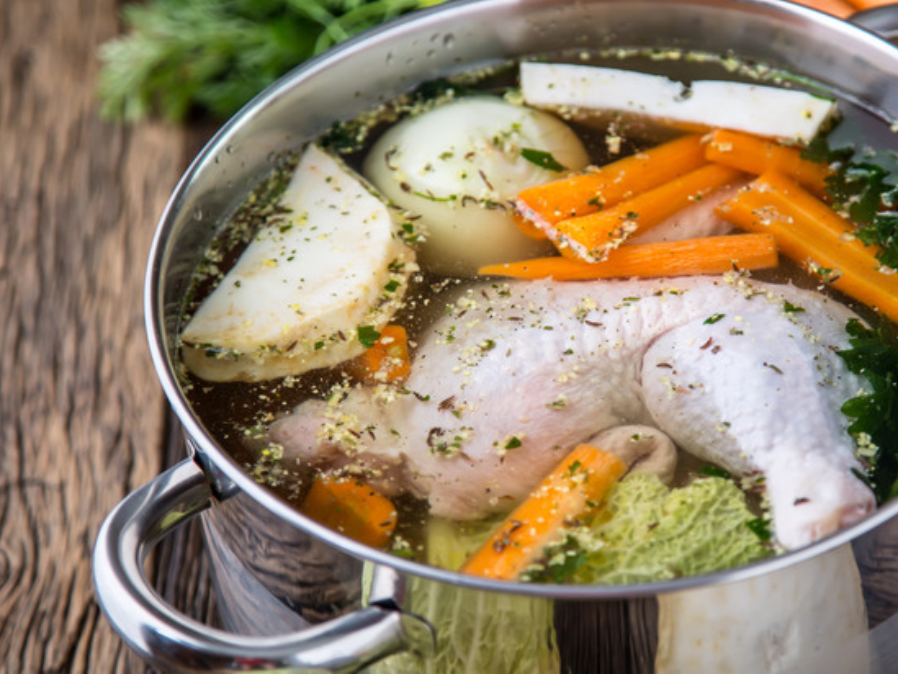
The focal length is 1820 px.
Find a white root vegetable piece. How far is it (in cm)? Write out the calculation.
Pixel: (677, 98)
Edge pixels: (520, 79), (831, 118)
Size in the image = √((831 - 520)² + (118 - 79)²) = 313 px
True size ≈ 9.8 cm
Distance = focal length × true size / size in the image = 1820 × 9.8 / 313 = 57.0 cm
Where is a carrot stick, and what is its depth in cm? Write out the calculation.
Pixel: (653, 260)
Edge pixels: (480, 274), (774, 251)
Size in the image = √((774 - 480)² + (274 - 251)²) = 295 px
True size ≈ 8.5 cm
Distance = focal length × true size / size in the image = 1820 × 8.5 / 295 = 52.4 cm
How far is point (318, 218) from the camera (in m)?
0.537
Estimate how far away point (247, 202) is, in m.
0.550
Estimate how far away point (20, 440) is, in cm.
62.3
